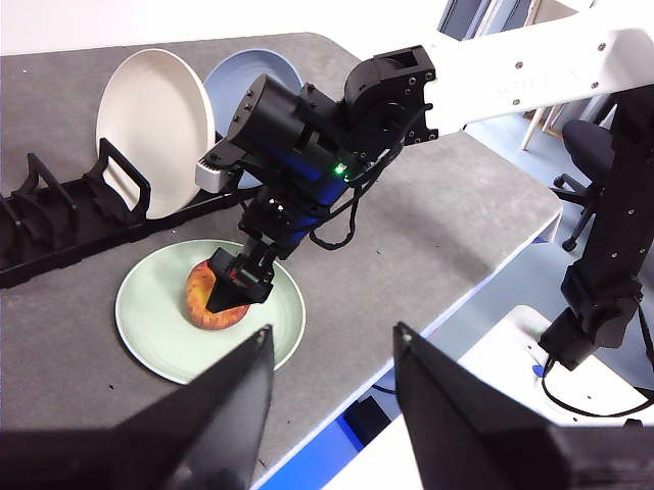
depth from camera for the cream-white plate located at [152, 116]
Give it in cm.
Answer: 58.8 cm from the camera.
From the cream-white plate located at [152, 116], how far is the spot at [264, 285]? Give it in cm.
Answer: About 30.1 cm, straight-line.
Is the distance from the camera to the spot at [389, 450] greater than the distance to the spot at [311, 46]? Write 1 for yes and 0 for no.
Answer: 0
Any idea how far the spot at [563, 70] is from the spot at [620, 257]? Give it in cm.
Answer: Roughly 26.5 cm in a straight line.
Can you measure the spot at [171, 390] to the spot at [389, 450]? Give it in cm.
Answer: Close to 22.9 cm.
